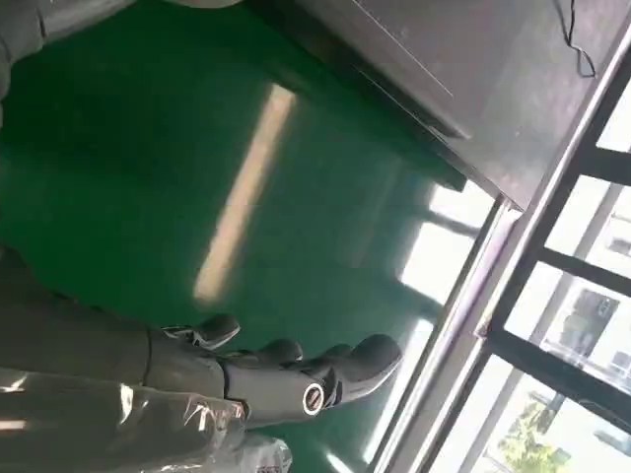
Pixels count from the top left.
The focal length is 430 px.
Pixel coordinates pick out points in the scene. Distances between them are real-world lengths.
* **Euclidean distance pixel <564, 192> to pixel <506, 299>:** 54 centimetres.
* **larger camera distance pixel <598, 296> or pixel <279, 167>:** Pixel <598, 296>.
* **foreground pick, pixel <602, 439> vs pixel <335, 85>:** Pixel <335, 85>.
